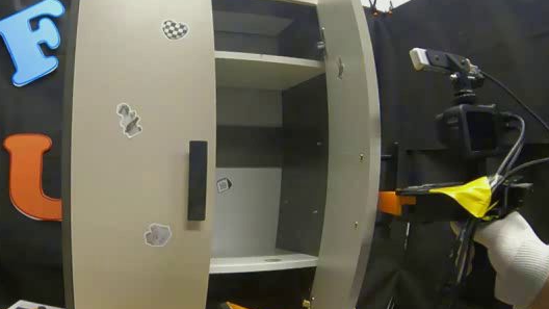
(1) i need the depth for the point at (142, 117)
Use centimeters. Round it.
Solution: about 50 centimeters
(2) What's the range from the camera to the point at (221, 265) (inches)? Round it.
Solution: about 24 inches
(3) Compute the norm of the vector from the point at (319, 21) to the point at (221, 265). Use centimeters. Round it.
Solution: about 58 centimeters
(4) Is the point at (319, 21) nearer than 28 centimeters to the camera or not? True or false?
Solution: false
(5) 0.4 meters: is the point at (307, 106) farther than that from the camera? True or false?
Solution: true
